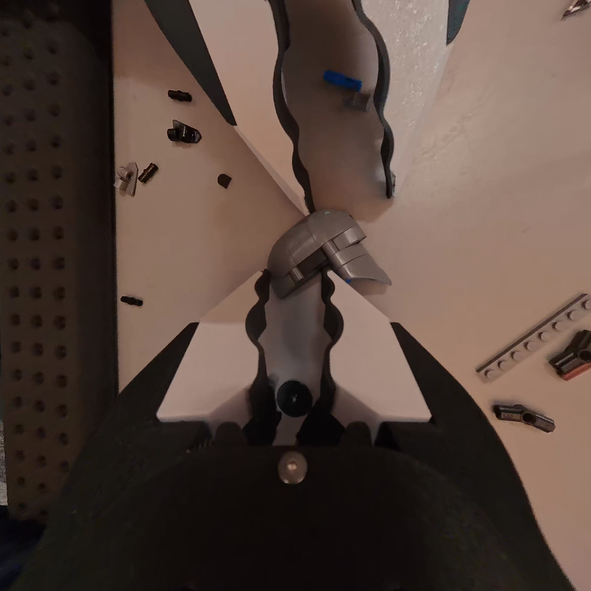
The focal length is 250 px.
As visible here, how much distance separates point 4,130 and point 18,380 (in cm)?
19.2

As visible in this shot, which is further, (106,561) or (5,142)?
(5,142)

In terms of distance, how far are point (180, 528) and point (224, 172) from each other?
18.2 centimetres

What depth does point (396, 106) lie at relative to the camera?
0.10 metres

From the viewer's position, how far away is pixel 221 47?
8.5 cm

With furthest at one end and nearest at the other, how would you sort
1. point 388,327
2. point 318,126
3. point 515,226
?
point 318,126, point 515,226, point 388,327

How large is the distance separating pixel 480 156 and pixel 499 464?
0.15 m

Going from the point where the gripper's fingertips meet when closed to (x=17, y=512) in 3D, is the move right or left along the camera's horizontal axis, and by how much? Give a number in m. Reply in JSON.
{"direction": "left", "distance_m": 0.223}

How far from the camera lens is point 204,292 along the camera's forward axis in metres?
0.18

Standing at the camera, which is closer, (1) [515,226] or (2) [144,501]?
(2) [144,501]

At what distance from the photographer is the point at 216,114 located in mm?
171

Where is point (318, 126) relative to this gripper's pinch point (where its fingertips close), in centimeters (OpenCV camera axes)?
(1.4, -9.1, 0.3)

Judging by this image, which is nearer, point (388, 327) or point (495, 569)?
point (495, 569)

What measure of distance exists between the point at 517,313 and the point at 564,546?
12.5cm

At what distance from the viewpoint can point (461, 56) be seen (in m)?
0.14

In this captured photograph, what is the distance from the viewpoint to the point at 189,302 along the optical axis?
0.593ft

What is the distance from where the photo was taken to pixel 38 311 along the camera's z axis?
18.6 centimetres

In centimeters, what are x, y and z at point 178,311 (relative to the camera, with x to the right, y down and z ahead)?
(-8.6, 1.1, 18.3)

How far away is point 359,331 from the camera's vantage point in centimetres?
8.9

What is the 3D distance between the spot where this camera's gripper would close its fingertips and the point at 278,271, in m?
0.01

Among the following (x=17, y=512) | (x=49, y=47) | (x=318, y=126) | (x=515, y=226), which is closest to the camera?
(x=515, y=226)

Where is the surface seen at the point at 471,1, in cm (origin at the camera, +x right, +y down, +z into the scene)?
(9.5, -15.9, 13.4)

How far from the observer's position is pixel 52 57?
0.18m

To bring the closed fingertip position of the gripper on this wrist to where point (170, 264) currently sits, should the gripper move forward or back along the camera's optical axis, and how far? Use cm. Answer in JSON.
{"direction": "forward", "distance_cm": 3.1}

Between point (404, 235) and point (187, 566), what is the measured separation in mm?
155

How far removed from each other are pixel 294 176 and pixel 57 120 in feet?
0.62

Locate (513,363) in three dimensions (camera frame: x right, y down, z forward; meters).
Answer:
(0.116, 0.036, 0.132)
